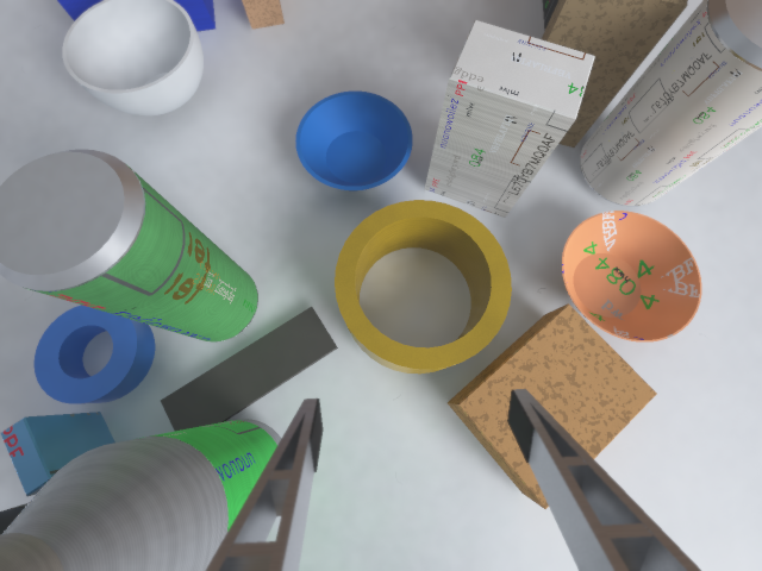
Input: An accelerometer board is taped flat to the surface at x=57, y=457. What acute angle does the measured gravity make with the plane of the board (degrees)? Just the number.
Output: 0
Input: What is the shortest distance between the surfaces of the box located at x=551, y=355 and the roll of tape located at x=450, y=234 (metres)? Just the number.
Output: 0.014
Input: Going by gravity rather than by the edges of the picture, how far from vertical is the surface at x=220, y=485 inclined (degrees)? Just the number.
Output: 0
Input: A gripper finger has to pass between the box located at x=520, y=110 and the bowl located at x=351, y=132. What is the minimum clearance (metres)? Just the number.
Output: 0.016
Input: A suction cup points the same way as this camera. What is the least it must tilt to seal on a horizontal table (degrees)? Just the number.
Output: 16
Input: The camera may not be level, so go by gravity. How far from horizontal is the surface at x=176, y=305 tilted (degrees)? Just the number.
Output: 90
